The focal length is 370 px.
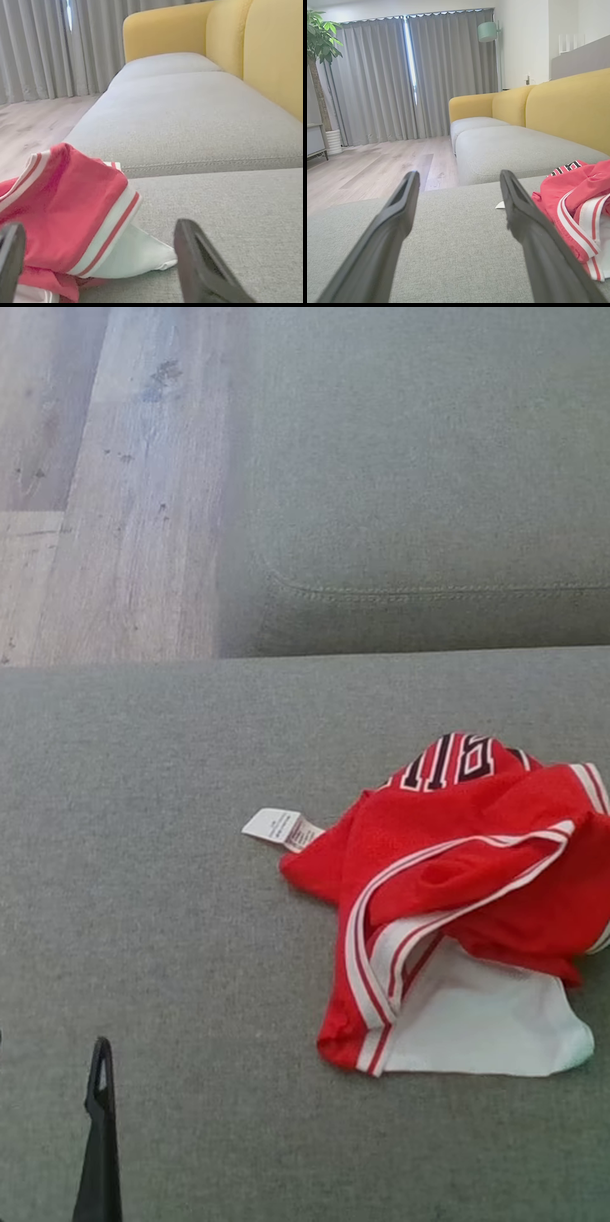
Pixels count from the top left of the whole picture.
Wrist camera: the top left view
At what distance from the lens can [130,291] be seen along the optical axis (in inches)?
10.50

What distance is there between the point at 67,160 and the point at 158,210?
0.563ft

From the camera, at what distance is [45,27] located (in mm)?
3704

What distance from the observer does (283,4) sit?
112.9 centimetres

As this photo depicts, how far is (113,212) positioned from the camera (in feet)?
0.80

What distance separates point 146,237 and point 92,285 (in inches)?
2.29

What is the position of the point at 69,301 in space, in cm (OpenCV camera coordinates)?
(-5.6, 10.4, 24.0)

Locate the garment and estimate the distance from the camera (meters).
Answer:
(35, 226), 0.229 meters

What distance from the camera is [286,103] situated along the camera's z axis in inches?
41.49

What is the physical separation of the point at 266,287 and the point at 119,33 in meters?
3.67

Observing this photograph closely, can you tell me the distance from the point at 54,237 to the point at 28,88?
12.824ft

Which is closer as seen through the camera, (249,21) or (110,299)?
(110,299)

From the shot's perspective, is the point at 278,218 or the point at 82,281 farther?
the point at 278,218

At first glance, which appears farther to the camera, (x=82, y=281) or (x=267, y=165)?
(x=267, y=165)

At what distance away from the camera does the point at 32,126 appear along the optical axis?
8.855 feet

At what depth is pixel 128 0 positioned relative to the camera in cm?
363.8

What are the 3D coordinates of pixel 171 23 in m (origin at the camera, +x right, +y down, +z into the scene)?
(0.127, -0.905, 2.831)

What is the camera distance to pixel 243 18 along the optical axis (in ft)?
5.47
